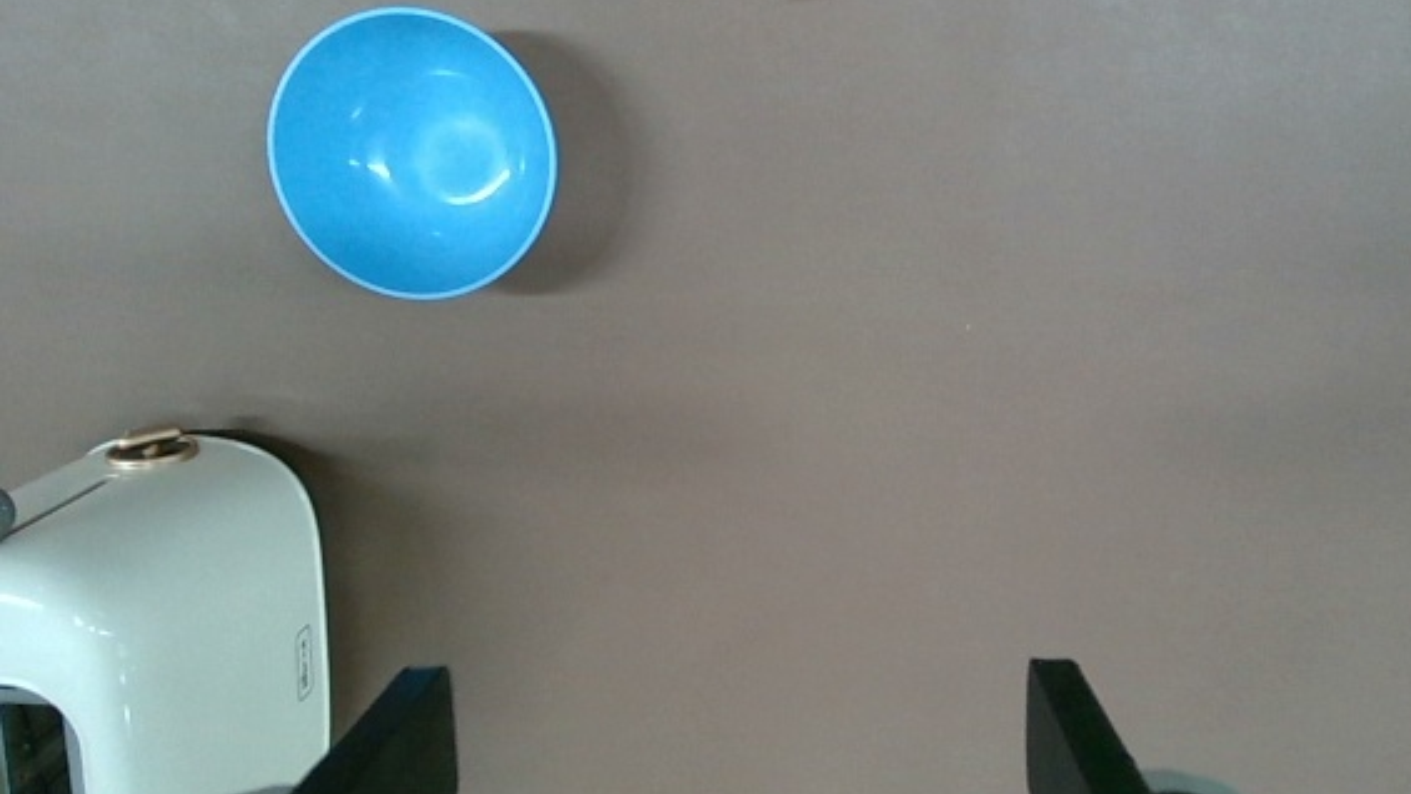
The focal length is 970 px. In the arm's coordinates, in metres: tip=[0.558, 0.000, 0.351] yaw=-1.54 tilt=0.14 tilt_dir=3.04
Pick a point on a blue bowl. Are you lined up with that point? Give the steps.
Blue bowl: pixel (408, 131)
Spot straight below the gripper: (799, 282)
Gap right in the image: about -0.197 m
Gap up in the image: about 0.084 m
Image right, in the arm's axes = (cos(yaw), sin(yaw)) = (cos(-1.54), sin(-1.54)) = (0.031, -1.000)
Image up, in the arm's axes = (-sin(yaw), cos(yaw)) = (1.000, 0.031)
Move = gap right * image right + gap up * image up = -0.197 * (0.031, -1.000) + 0.084 * (1.000, 0.031) = (0.078, 0.200) m
Goal = tip + move = (0.558, 0.000) + (0.078, 0.200) = (0.636, 0.200) m
Distance to move = sqrt(0.078^2 + 0.200^2) = 0.215 m
Lined up (within 0.02 m)? 0.215 >= 0.02, so no
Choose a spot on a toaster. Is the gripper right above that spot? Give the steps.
Toaster: pixel (163, 605)
Spot straight below the gripper: (799, 282)
Gap right in the image: about -0.275 m
Gap up in the image: about -0.113 m
Image right, in the arm's axes = (cos(yaw), sin(yaw)) = (cos(-1.54), sin(-1.54)) = (0.031, -1.000)
Image up, in the arm's axes = (-sin(yaw), cos(yaw)) = (1.000, 0.031)
Move = gap right * image right + gap up * image up = -0.275 * (0.031, -1.000) + (-0.113) * (1.000, 0.031) = (-0.122, 0.271) m
Goal = tip + move = (0.558, 0.000) + (-0.122, 0.271) = (0.436, 0.271) m
Distance to move = sqrt((-0.122)^2 + 0.271^2) = 0.297 m
Lined up (within 0.02 m)? 0.297 >= 0.02, so no
